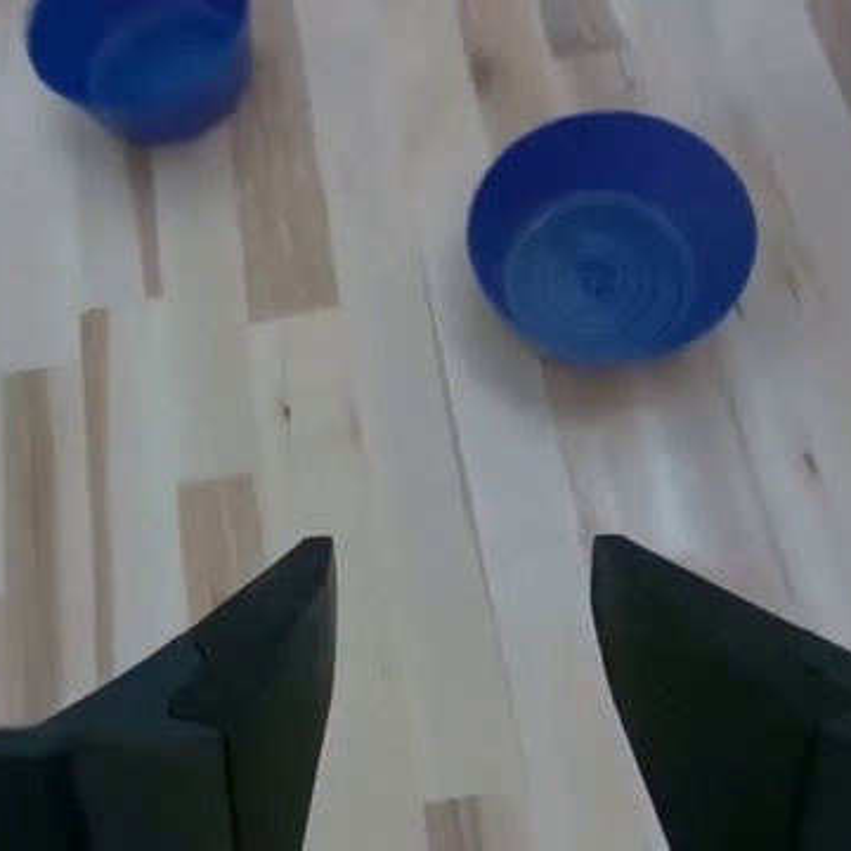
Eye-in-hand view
Q1. Along the gripper's pointing direction, would the blue bowl at [611, 228] lie beyond a 0.2 m advance?
A1. yes

Q2. Which way, and how far, should the hand shift sideways to be centered on the blue bowl at [611, 228]?
A2. right by 0.093 m

Q3. What is the vertical displacement of the blue bowl at [611, 228] from the gripper axis in the gripper's own frame?
A3. up by 0.018 m

